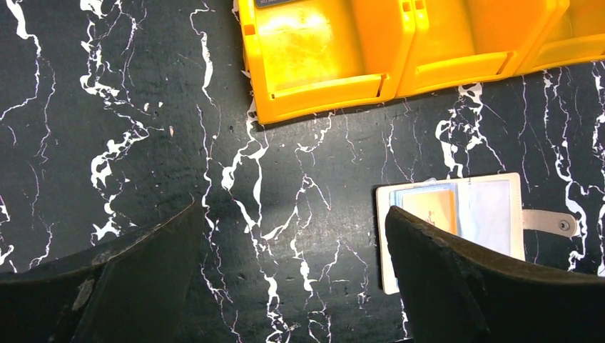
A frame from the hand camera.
(1) Where along the depth axis is pixel (326, 64), counting from the camera in m?
Solution: 0.284 m
(2) Depth of pixel (454, 201) from the viewer in m?
Solution: 0.301 m
(3) Of pixel (65, 35) and pixel (489, 116), which is a longer way from the camera?
Solution: pixel (489, 116)
(4) closer to camera: pixel (462, 215) or pixel (88, 118)?
Solution: pixel (88, 118)
(5) Is the separation between pixel (178, 135) and the camera under 0.4 m? Return a boolean.
Solution: true
